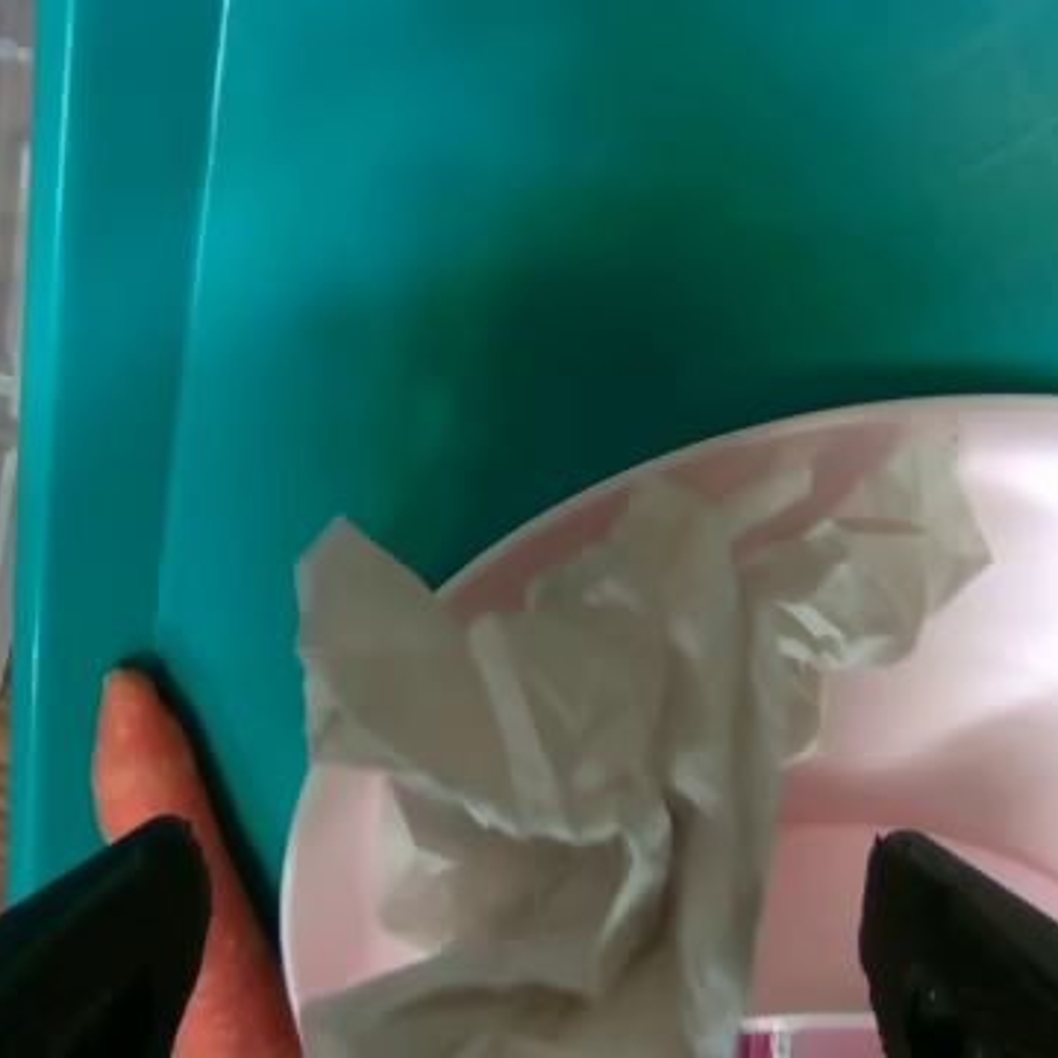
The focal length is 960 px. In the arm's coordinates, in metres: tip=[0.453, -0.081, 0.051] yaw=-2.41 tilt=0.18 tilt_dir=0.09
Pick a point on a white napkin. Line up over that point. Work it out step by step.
White napkin: at (583, 724)
Going straight down, the gripper lands at: (531, 854)
Offset right in the picture ≈ 0.004 m
Offset up in the picture ≈ 0.012 m
Picture right, in the arm's axes = (cos(yaw), sin(yaw)) = (cos(-2.41), sin(-2.41)) = (-0.744, -0.668)
Picture up, in the arm's axes = (-sin(yaw), cos(yaw)) = (0.668, -0.744)
Move = offset right · picture right + offset up · picture up = 0.004 · (-0.744, -0.668) + 0.012 · (0.668, -0.744) = (0.005, -0.012) m
Target = tip + move = (0.453, -0.081) + (0.005, -0.012) = (0.458, -0.093) m
Distance to move = √(0.005² + (-0.012)²) = 0.013 m
Already lined up (within 0.02 m)? 0.013 < 0.02, so yes
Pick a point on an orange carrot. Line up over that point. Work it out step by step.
Orange carrot: at (145, 780)
Going straight down, the gripper lands at: (531, 854)
Offset right in the picture ≈ -0.067 m
Offset up in the picture ≈ -0.026 m (measured in the arm's xy plane; from this camera angle, the point appears above the landing spot)
Picture right, in the arm's axes = (cos(yaw), sin(yaw)) = (cos(-2.41), sin(-2.41)) = (-0.744, -0.668)
Picture up, in the arm's axes = (-sin(yaw), cos(yaw)) = (0.668, -0.744)
Move = offset right · picture right + offset up · picture up = -0.067 · (-0.744, -0.668) + (-0.026) · (0.668, -0.744) = (0.032, 0.064) m
Target = tip + move = (0.453, -0.081) + (0.032, 0.064) = (0.485, -0.017) m
Distance to move = √(0.032² + 0.064²) = 0.072 m
Already lined up (within 0.02 m)? 0.072 ≥ 0.02, so no
